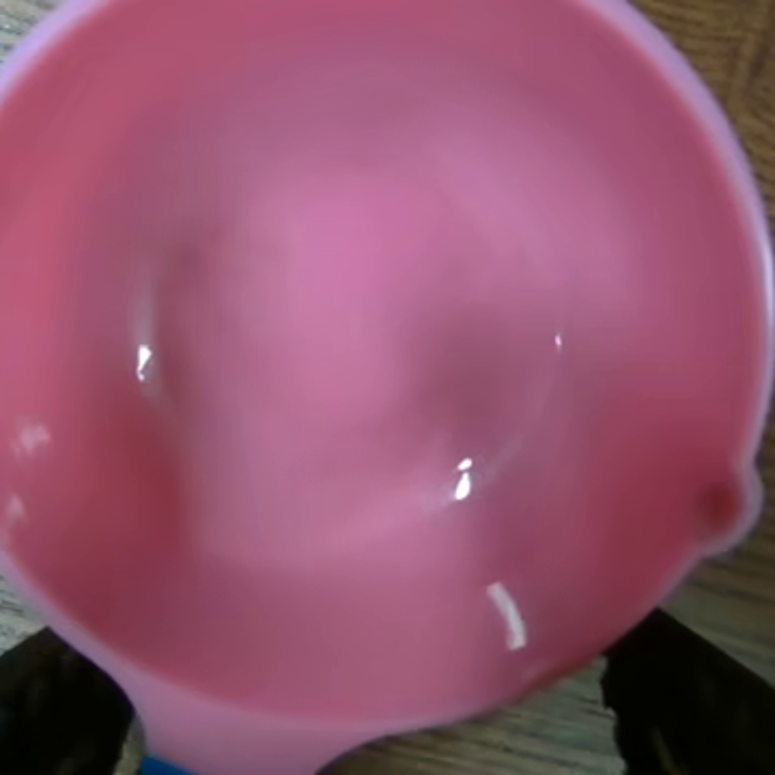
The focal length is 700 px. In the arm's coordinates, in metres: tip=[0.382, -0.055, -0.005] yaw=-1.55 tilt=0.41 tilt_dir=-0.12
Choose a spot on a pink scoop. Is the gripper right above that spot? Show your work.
Pink scoop: at (323, 268)
Spot straight below the gripper: (377, 637)
Error right in the picture ≈ -0.008 m
Error up in the picture ≈ 0.050 m
Picture right, in the arm's axes = (cos(yaw), sin(yaw)) = (cos(-1.55), sin(-1.55)) = (0.021, -1.000)
Picture up, in the arm's axes = (-sin(yaw), cos(yaw)) = (1.000, 0.021)
Move = error right × picture right + error up × picture up = -0.008 × (0.021, -1.000) + 0.050 × (1.000, 0.021) = (0.050, 0.009) m
Target = tip + move = (0.382, -0.055) + (0.050, 0.009) = (0.432, -0.046) m
Length of the move = √(0.050² + 0.009²) = 0.051 m
Lined up (within 0.02 m)? 0.051 ≥ 0.02, so no
